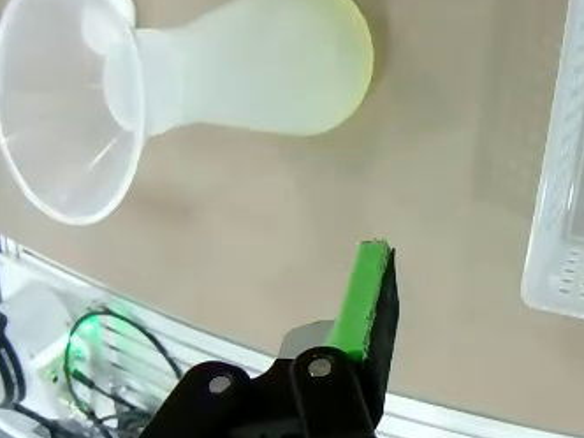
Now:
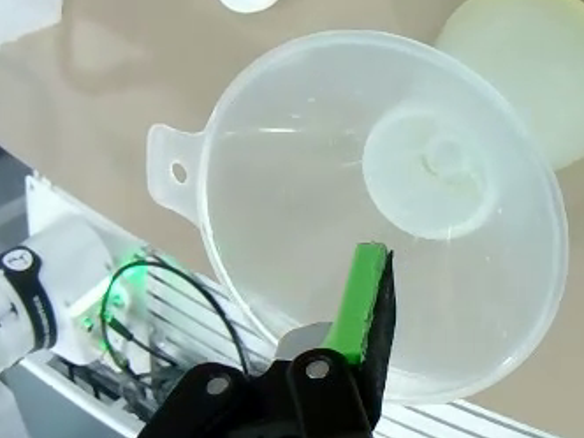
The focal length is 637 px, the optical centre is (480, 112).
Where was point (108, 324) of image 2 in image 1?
[72, 376]
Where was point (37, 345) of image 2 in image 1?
[8, 395]
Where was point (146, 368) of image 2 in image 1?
[111, 412]
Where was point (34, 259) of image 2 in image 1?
[0, 317]
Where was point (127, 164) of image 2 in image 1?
hidden
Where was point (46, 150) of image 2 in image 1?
out of view
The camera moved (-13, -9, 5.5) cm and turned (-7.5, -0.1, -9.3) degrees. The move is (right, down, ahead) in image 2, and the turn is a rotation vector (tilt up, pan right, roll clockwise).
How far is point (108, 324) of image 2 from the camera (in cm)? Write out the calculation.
Match in image 1: (72, 376)
Lens distortion: too large to triangulate
Depth by eye: about 65.6 cm
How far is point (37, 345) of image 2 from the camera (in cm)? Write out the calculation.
Match in image 1: (8, 395)
Lens distortion: too large to triangulate
Depth by eye: about 56.8 cm
